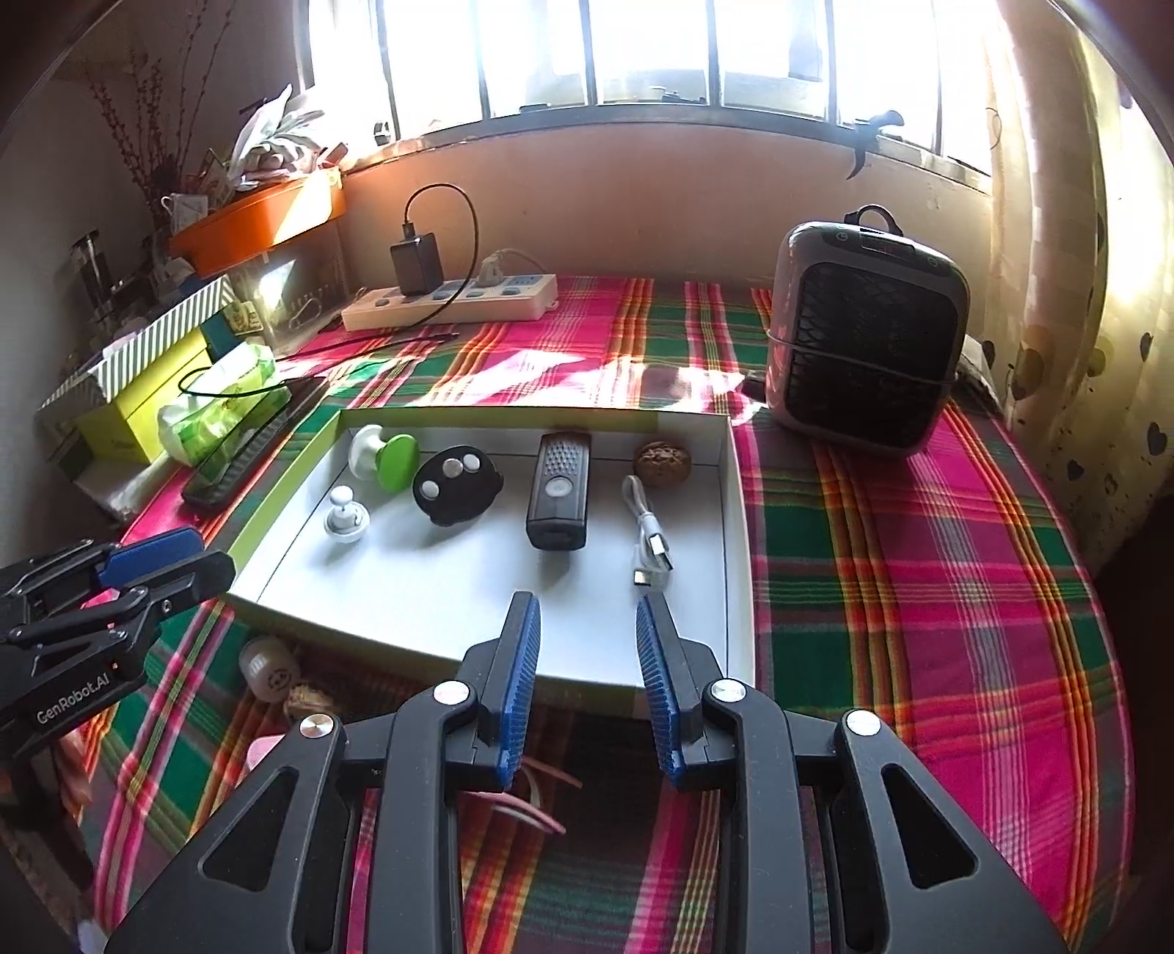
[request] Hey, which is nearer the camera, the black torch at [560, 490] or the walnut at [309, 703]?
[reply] walnut
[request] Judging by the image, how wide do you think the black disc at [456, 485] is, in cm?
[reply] 4.5
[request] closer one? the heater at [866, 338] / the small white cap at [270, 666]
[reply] small white cap
